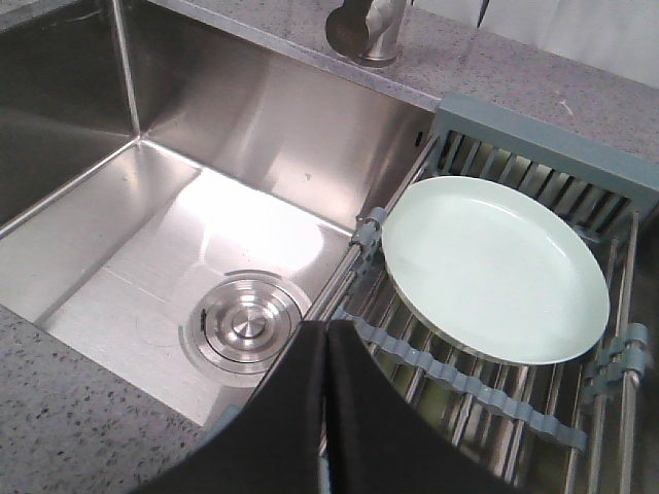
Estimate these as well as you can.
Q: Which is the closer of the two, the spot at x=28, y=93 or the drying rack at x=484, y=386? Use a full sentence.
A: Weighing the spot at x=28, y=93 against the drying rack at x=484, y=386 for camera distance, the nearer is the drying rack at x=484, y=386.
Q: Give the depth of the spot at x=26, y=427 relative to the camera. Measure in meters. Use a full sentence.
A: Along the camera's viewing axis, the spot at x=26, y=427 is 0.211 meters out.
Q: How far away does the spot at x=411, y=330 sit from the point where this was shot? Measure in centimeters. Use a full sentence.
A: The z-distance from the camera to the spot at x=411, y=330 is 36.3 centimeters.
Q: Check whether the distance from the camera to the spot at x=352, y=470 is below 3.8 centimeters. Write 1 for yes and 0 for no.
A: 0
